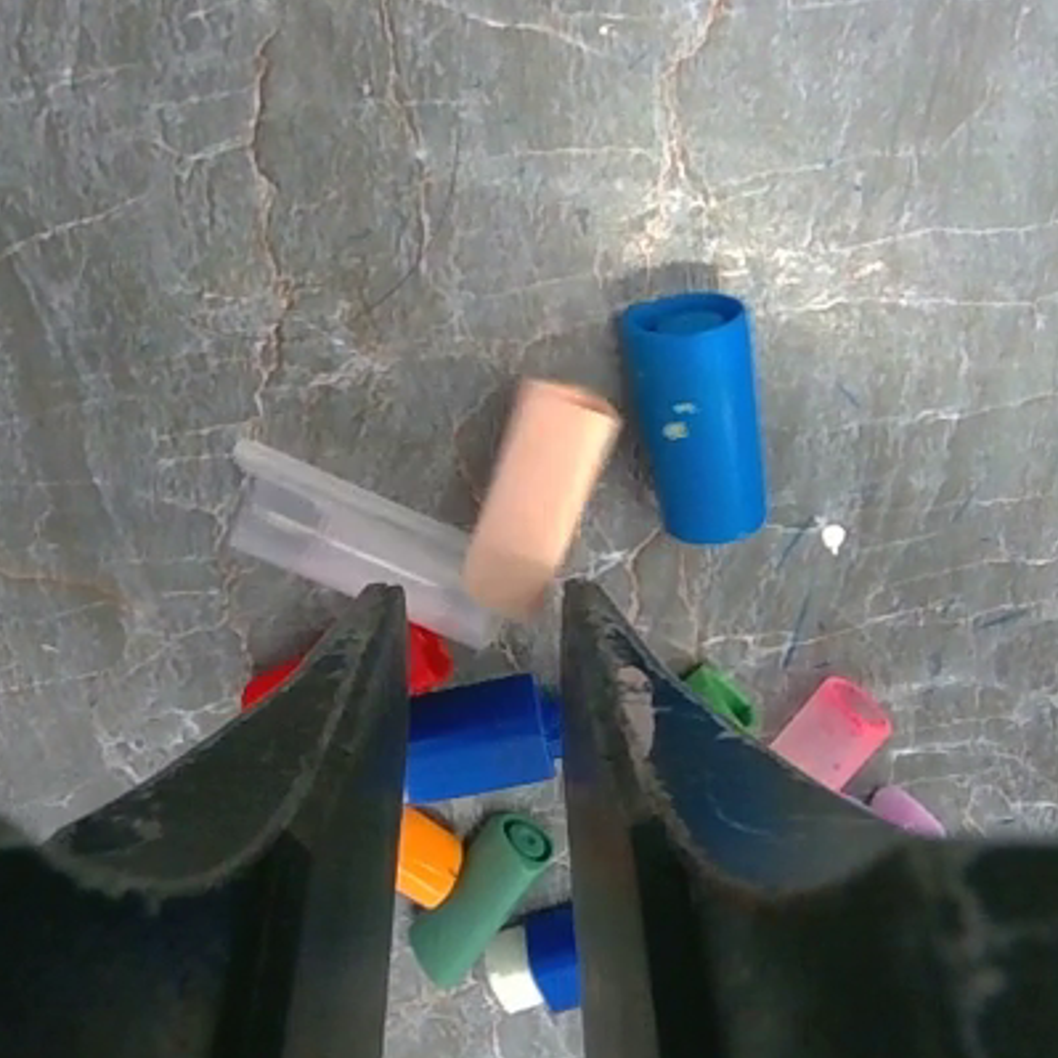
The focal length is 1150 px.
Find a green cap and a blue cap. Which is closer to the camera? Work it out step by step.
Green cap: pixel (507, 855), depth ≈ 18.5 cm
Blue cap: pixel (688, 332), depth ≈ 14.2 cm
Compare the depths: 14.2 < 18.5
Closer: blue cap
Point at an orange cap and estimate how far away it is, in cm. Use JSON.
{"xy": [428, 857], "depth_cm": 18.4}
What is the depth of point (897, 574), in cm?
17.5
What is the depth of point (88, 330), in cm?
15.0
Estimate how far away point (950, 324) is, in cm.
15.7
